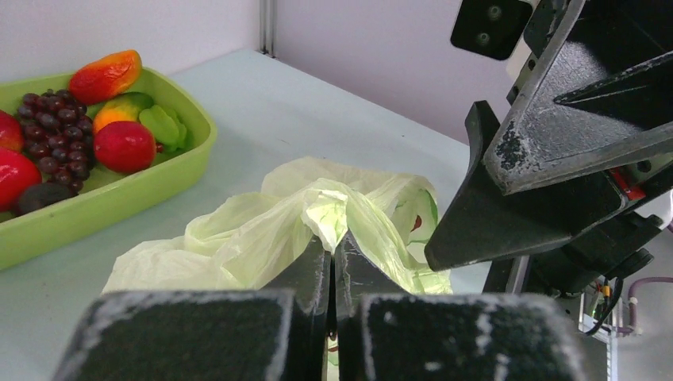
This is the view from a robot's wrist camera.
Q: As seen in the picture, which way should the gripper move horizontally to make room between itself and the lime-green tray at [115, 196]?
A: right
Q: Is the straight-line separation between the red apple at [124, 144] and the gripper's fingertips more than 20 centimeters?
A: yes
